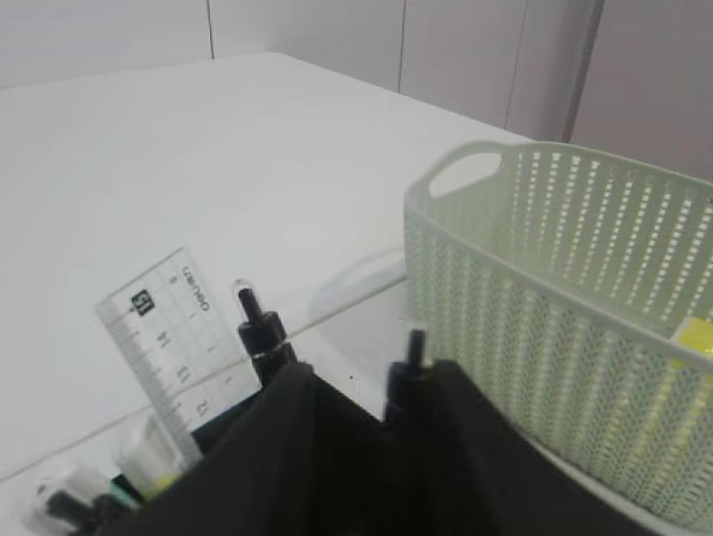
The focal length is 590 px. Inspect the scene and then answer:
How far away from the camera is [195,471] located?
8.1 cm

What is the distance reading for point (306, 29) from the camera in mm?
933

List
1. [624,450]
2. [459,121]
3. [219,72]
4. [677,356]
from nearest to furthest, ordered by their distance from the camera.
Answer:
[677,356]
[624,450]
[459,121]
[219,72]

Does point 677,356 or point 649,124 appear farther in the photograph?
point 649,124

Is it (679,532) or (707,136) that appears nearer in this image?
(679,532)

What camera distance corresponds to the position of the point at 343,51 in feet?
3.283

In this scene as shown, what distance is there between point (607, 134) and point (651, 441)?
1.518m

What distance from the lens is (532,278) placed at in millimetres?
237

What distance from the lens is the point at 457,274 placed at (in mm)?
272

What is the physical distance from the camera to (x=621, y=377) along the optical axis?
22.6 centimetres

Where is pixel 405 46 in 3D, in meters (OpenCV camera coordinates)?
(0.091, -0.413, 1.090)

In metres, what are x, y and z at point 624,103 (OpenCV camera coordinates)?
(0.696, -0.425, 1.525)

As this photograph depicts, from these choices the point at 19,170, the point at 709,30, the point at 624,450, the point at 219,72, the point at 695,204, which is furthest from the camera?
the point at 709,30

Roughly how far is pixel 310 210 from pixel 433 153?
0.179 m

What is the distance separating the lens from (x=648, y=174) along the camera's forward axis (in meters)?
0.343

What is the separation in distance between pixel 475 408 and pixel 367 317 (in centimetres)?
26.4

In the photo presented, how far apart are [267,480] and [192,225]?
387 mm

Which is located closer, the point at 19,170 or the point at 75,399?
the point at 75,399

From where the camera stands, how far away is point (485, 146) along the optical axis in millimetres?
347

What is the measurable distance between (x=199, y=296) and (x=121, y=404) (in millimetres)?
176

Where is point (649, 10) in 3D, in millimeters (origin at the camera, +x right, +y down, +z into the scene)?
(706, -620, 1408)

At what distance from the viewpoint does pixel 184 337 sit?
0.139 metres

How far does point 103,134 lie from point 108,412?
1.276 ft
